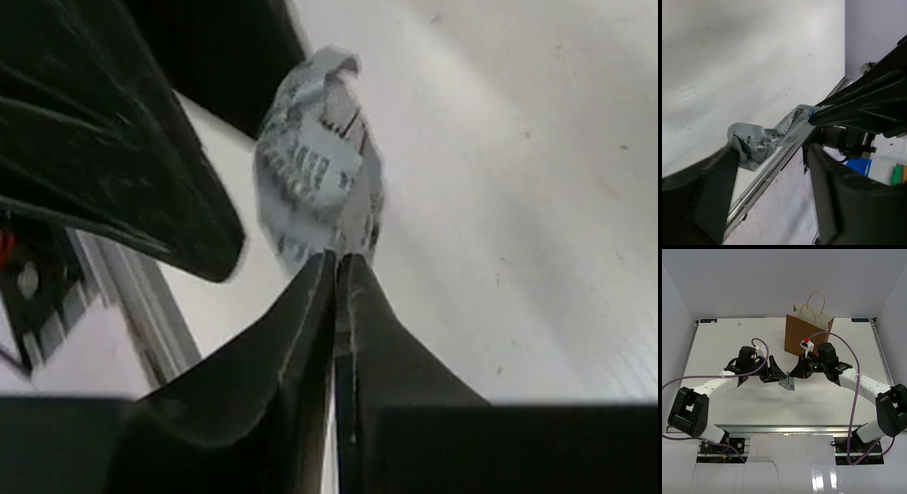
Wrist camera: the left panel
What's the distance between the packet at (319, 173) and the spot at (603, 203)?
Options: 13 cm | 6 cm
13 cm
depth from camera for the spot at (473, 340)
Options: 15 cm | 29 cm
29 cm
Compute the norm of the vector from the spot at (18, 18) to the spot at (567, 217).
Options: 19 cm | 39 cm | 79 cm | 10 cm
19 cm
Estimate, in the real 3D scene, the distance from the spot at (209, 305) to the spot at (473, 340).
Options: 10 cm | 23 cm | 15 cm
15 cm
the camera and the packet at (319, 173) less than 8 cm apart?
Options: Yes | No
No
